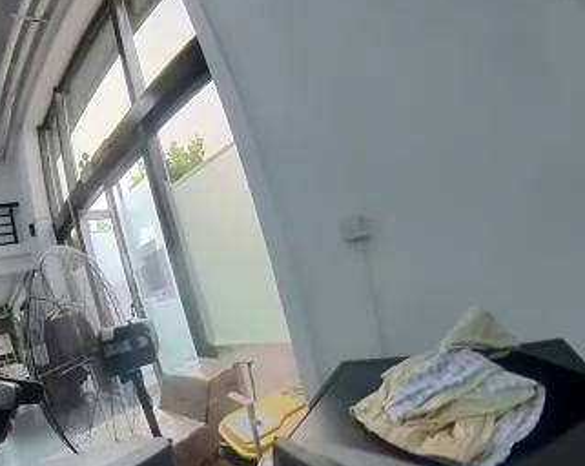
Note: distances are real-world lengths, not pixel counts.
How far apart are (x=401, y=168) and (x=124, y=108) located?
2.42 m

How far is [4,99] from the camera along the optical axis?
258.0 centimetres

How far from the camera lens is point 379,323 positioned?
98.9 centimetres

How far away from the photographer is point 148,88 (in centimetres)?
187.8

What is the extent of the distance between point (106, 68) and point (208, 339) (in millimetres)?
2939

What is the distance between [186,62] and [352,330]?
6.164ft

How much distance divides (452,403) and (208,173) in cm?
177.9

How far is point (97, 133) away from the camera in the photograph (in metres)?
2.50

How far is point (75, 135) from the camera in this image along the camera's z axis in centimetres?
282.5

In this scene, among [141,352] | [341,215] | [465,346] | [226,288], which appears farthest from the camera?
[226,288]

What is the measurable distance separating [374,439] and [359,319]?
64.8 centimetres

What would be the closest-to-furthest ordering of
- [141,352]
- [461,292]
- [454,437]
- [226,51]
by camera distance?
[454,437] → [141,352] → [461,292] → [226,51]

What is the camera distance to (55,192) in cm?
319.7

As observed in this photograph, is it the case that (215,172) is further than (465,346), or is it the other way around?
(215,172)

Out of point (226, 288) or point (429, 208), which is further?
point (226, 288)

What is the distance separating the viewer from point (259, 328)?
166.2 centimetres

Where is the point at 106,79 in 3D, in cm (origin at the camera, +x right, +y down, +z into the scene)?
(-176.9, -172.5, 238.3)

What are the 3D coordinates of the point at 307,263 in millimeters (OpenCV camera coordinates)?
(61, 119, 1126)

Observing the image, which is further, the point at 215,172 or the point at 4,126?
the point at 4,126

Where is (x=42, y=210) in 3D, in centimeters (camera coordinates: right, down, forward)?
(-364.4, -58.2, 313.8)

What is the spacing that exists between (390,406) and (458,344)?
0.21 meters

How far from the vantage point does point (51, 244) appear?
122.16 inches

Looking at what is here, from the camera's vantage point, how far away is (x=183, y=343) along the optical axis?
78.45 inches
